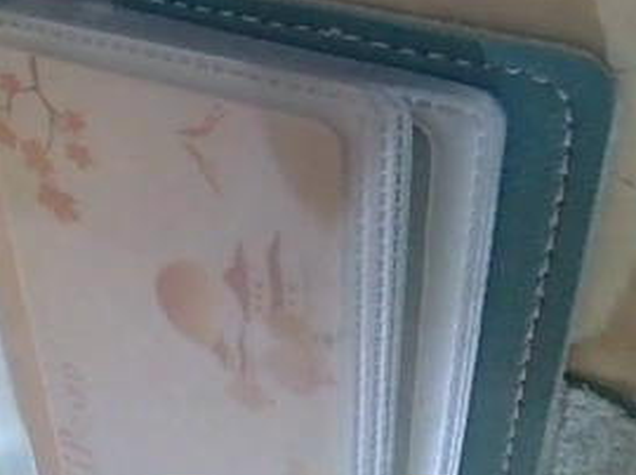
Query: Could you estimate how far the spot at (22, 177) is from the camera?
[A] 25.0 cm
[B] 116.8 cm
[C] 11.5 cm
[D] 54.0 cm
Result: [C] 11.5 cm
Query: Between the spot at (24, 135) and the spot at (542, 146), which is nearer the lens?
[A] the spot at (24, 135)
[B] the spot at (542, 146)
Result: [B] the spot at (542, 146)
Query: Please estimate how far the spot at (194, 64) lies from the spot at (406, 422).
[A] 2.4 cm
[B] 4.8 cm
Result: [B] 4.8 cm
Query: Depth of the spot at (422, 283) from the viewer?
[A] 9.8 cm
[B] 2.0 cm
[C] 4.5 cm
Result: [A] 9.8 cm
